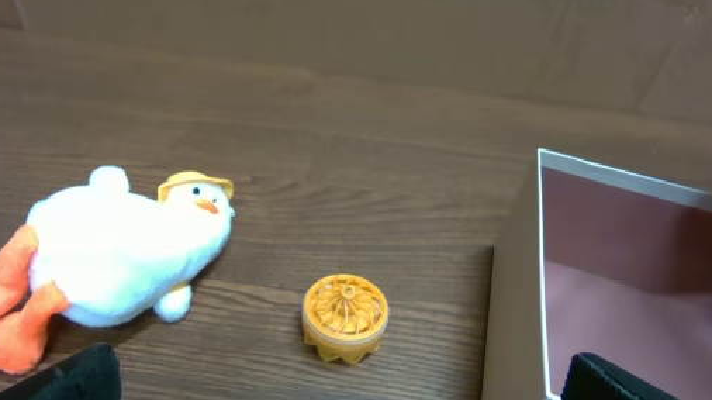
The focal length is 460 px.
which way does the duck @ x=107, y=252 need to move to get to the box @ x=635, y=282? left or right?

right

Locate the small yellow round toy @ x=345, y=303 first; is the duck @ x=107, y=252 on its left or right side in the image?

left

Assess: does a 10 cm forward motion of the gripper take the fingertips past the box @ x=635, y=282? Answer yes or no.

no

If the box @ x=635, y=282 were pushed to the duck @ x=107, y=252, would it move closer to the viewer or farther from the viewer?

closer

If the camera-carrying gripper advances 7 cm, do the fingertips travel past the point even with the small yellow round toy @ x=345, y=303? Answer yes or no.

no

